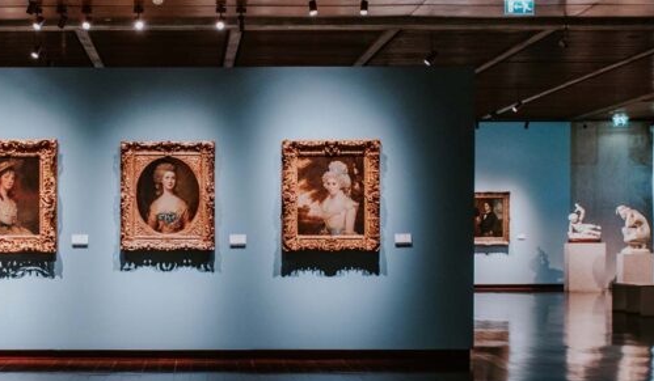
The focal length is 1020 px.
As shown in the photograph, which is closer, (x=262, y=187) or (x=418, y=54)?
(x=262, y=187)

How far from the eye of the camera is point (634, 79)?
23.9m

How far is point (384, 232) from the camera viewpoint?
14.2 metres

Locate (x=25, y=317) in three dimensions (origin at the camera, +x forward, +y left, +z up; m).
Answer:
(13.43, 4.06, -1.73)

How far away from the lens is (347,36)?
18.1 metres

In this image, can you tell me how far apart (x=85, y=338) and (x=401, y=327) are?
428 centimetres

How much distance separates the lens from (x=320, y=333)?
14069 millimetres

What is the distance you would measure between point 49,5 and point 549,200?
783 inches

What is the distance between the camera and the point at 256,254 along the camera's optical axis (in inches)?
550

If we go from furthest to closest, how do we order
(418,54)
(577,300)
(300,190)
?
(577,300)
(418,54)
(300,190)

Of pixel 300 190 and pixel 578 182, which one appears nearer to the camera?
pixel 300 190

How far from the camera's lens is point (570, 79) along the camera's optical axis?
2363cm

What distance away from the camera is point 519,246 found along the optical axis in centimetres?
3121

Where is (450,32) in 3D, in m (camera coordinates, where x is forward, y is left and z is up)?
(17.56, -2.02, 2.66)

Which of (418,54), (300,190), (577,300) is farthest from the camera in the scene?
(577,300)

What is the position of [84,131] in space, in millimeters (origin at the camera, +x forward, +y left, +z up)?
(13597, 3293, 801)

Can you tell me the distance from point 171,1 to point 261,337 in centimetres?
519

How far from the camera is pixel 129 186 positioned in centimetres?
1354

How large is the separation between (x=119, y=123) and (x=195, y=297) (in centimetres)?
259

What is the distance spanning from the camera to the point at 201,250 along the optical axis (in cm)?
1379

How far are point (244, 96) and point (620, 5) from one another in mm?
6122

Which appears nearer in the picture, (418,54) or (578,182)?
(418,54)

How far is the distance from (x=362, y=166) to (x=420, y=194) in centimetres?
88
